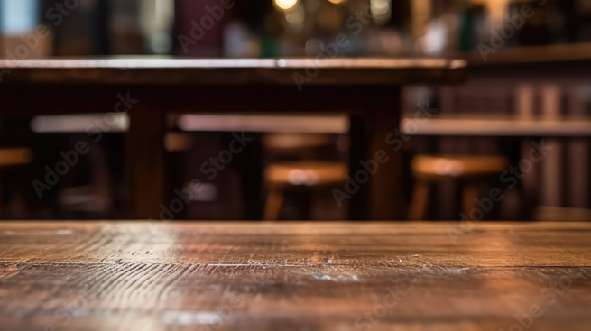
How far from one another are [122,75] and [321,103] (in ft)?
1.73

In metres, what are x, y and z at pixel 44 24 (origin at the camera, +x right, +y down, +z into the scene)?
(-3.54, -1.99, 8.48)

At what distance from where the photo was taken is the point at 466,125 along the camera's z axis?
3.07 m

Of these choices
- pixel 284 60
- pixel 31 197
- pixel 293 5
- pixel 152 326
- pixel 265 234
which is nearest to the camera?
pixel 152 326

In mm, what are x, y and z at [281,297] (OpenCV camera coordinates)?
(-15, 140, 660)

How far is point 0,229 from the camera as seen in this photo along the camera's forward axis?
3.46ft

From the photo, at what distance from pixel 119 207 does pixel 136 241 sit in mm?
3560

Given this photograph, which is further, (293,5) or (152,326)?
(293,5)

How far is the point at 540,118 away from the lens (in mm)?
4170

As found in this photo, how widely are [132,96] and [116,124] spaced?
97.1 inches

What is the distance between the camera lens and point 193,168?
17.0 ft

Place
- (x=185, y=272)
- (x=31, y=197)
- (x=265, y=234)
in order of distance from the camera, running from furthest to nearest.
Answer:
(x=31, y=197) → (x=265, y=234) → (x=185, y=272)

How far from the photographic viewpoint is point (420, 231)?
41.1 inches

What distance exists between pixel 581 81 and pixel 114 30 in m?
5.13

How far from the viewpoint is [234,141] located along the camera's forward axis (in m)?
3.40

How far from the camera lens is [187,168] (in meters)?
5.19

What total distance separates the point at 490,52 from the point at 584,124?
219cm

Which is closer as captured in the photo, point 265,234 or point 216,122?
point 265,234

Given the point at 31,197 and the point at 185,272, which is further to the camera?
the point at 31,197

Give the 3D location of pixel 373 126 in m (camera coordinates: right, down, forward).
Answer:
(0.21, -0.10, 1.63)

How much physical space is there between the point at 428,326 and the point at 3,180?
14.3 feet

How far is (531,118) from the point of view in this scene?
4.18 metres

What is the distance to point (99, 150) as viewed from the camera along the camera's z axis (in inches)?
171
